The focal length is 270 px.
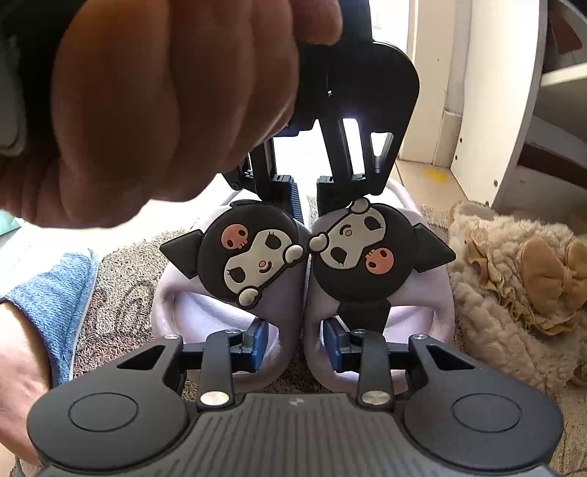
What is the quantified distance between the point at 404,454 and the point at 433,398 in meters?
0.020

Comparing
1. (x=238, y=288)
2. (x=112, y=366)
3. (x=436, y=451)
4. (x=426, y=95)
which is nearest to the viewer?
(x=436, y=451)

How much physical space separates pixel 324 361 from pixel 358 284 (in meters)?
0.042

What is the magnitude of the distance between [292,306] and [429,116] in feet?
1.508

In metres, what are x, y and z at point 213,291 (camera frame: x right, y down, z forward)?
(-0.039, 0.017, 0.124)

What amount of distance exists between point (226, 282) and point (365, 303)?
2.73 inches

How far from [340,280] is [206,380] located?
0.275ft

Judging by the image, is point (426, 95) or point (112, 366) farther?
point (426, 95)

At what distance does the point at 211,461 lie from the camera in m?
0.037

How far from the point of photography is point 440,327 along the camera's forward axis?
0.470ft

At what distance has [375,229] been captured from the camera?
5.46 inches

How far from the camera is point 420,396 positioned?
5.4cm

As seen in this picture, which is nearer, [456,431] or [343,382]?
[456,431]

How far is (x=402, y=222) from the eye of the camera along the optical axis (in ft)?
0.449

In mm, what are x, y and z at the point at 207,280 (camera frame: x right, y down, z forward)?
(-42, 12, 124)

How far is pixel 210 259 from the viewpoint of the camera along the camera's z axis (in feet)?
0.404

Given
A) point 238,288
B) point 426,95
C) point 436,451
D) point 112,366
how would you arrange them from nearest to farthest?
1. point 436,451
2. point 112,366
3. point 238,288
4. point 426,95

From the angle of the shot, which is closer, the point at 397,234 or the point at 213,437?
the point at 213,437

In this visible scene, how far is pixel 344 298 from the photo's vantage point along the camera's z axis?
0.131 m

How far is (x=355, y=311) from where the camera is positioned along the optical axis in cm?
13.2

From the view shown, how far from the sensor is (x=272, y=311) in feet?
0.408

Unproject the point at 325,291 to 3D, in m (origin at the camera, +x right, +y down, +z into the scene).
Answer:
(0.014, 0.017, 0.129)
